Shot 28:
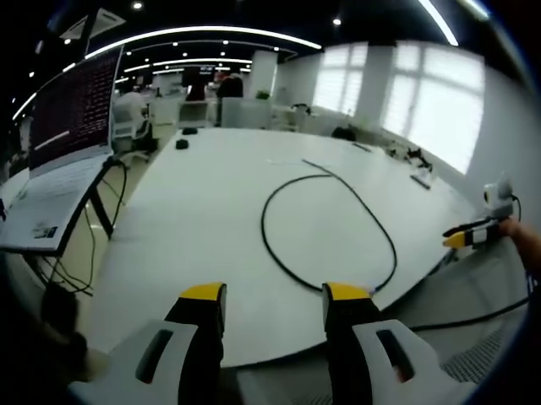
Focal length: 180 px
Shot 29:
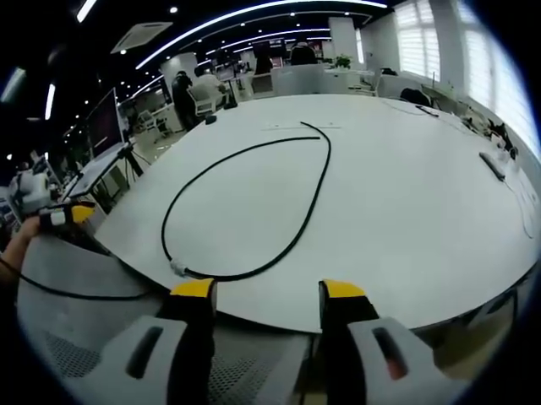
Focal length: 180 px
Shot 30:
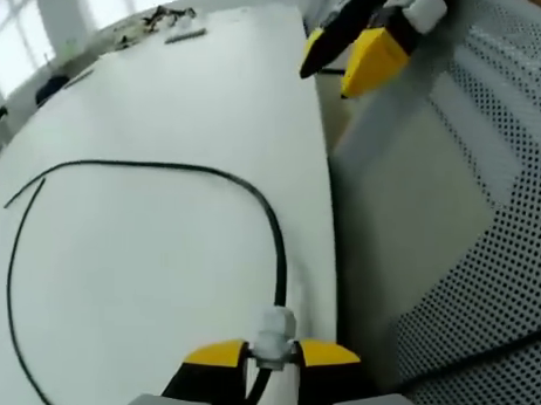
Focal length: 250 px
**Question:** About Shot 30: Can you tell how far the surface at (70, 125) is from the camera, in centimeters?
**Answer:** 43.8 cm

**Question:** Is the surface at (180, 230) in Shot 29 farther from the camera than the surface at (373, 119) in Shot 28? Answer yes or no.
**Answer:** No

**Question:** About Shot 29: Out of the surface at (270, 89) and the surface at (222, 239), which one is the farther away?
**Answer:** The surface at (270, 89)

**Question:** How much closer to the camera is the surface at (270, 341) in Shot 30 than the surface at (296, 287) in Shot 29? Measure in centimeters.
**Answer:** 10.5 cm

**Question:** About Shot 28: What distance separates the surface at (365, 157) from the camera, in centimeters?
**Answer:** 103.3 cm

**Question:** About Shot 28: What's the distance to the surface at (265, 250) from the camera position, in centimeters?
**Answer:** 31.8 cm

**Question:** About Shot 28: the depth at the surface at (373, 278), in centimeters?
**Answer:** 28.4 cm

